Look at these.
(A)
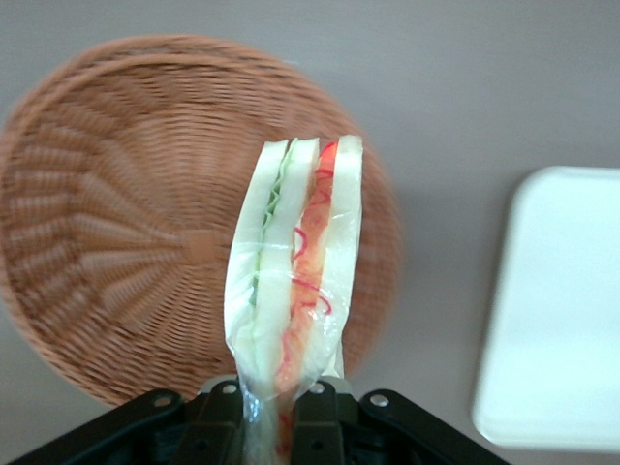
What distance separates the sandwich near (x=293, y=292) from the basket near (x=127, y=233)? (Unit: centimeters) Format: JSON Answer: {"result_cm": 23.2}
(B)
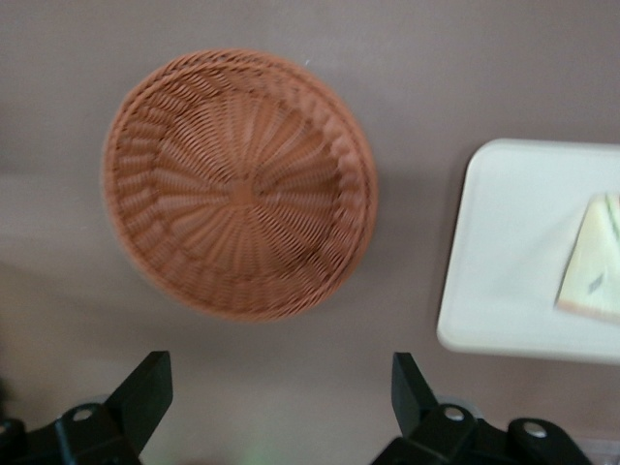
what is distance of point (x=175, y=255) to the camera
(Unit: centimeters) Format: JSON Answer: {"result_cm": 45.7}
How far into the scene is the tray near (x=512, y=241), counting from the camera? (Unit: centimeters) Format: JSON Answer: {"result_cm": 44.8}
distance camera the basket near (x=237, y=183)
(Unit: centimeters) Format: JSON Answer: {"result_cm": 43.7}
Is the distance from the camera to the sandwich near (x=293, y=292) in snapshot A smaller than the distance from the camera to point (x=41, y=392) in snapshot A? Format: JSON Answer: {"result": true}
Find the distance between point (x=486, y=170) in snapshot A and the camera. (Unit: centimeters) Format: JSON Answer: {"result_cm": 30.1}
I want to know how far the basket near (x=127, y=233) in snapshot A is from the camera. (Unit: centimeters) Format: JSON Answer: {"result_cm": 30.6}
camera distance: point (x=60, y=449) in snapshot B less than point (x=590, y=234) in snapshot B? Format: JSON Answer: {"result": true}
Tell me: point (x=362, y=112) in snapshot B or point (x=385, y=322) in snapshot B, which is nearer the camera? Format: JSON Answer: {"result": "point (x=362, y=112) in snapshot B"}
